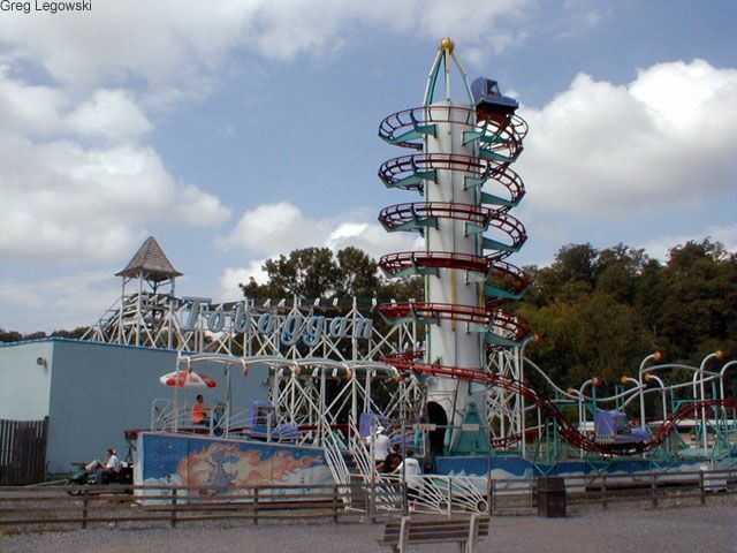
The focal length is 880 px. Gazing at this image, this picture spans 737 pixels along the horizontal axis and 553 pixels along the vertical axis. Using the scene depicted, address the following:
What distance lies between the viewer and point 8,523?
53.7 ft

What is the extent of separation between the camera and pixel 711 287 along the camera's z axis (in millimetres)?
72875

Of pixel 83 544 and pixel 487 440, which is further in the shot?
pixel 487 440

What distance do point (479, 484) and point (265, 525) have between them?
8489mm

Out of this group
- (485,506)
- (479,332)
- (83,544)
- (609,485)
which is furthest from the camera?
(479,332)

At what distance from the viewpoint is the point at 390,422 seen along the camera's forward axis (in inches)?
1126

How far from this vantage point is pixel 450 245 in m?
32.1

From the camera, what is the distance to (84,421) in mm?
31188

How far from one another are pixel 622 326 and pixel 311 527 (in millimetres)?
45145

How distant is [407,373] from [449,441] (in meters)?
2.68

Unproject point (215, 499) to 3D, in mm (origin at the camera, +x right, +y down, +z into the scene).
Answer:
(-3428, 5006, 19719)

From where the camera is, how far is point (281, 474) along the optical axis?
23.9m

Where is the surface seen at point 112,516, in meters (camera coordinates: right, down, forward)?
(-5.42, 5.08, 18.56)

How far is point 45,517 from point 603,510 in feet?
44.7

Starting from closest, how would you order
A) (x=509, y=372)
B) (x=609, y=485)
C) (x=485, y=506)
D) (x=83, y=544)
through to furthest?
(x=83, y=544) < (x=485, y=506) < (x=609, y=485) < (x=509, y=372)

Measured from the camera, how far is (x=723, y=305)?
234ft

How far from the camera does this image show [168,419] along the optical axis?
96.5 ft

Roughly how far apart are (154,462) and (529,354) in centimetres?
4129

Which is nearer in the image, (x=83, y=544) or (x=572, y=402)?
(x=83, y=544)

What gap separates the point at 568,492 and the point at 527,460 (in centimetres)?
184

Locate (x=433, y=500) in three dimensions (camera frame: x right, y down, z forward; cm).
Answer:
(149, 514, 2016)

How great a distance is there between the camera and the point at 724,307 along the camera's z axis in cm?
7119
